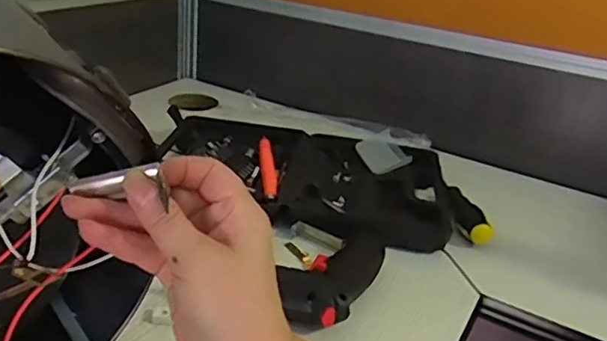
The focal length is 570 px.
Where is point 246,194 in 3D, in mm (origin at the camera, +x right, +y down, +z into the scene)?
(-30, 13, 303)

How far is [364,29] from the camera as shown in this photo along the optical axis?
81.7cm

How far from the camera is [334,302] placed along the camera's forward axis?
45.8 cm

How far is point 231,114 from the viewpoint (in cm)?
90.1

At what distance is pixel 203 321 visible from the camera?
0.270m

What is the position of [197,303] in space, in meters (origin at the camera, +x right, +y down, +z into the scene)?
(-0.050, 0.063, 0.271)

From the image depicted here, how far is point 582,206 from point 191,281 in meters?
0.583

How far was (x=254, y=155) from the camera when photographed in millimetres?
714

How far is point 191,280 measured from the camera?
272 millimetres

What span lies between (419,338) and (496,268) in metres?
0.123

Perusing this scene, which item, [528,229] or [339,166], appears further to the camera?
[339,166]

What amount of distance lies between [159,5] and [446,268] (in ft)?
2.142

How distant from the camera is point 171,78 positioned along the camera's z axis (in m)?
1.005

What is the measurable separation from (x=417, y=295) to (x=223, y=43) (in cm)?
57.5

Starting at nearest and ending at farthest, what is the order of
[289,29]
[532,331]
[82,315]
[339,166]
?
[82,315] < [532,331] < [339,166] < [289,29]

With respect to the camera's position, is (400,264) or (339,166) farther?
(339,166)

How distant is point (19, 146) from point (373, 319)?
13.13 inches

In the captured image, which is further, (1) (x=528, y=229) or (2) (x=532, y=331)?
(1) (x=528, y=229)

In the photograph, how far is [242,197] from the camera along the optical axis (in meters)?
0.301

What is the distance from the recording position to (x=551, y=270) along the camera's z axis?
584mm

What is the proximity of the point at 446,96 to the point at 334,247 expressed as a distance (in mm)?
348

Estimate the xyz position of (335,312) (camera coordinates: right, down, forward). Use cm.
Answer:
(2.5, 11.2, 45.6)

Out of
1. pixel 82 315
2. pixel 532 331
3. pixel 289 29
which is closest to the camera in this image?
pixel 82 315
